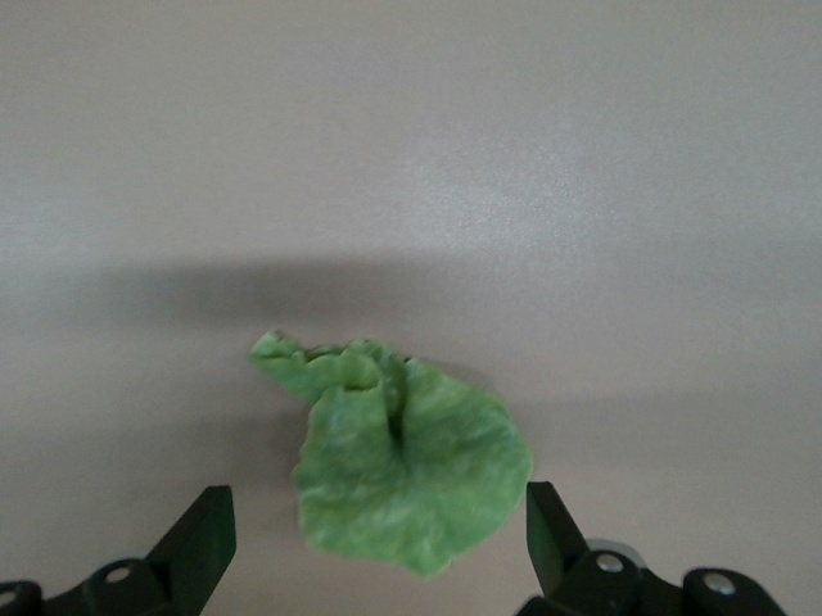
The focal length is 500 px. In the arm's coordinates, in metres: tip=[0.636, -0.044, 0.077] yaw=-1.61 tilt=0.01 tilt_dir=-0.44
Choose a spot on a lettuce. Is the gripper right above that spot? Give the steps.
Lettuce: at (412, 469)
Going straight down, the gripper lands at: (388, 422)
Gap right in the image: about 0.011 m
Gap up in the image: about -0.024 m
Image right, in the arm's axes = (cos(yaw), sin(yaw)) = (cos(-1.61), sin(-1.61)) = (-0.039, -0.999)
Image up, in the arm's axes = (-sin(yaw), cos(yaw)) = (0.999, -0.039)
Move = gap right * image right + gap up * image up = 0.011 * (-0.039, -0.999) + (-0.024) * (0.999, -0.039) = (-0.024, -0.010) m
Goal = tip + move = (0.636, -0.044) + (-0.024, -0.010) = (0.612, -0.054) m
Distance to move = sqrt((-0.024)^2 + (-0.010)^2) = 0.026 m
Lined up (within 0.02 m)? 0.026 >= 0.02, so no
